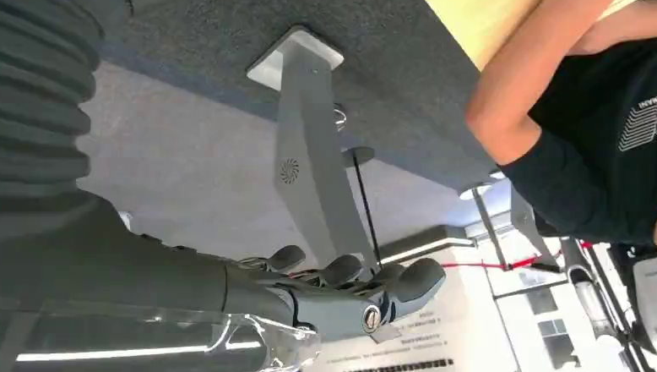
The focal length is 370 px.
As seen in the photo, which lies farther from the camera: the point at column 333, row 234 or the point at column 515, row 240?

The point at column 515, row 240

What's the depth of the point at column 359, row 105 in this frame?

Approximately 1.91 meters

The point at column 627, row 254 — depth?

Approximately 1.42 meters

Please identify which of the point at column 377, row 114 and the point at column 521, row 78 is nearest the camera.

The point at column 521, row 78

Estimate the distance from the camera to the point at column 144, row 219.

Approximately 2.69 meters

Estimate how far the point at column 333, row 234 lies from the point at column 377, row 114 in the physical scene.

Approximately 1.10 meters

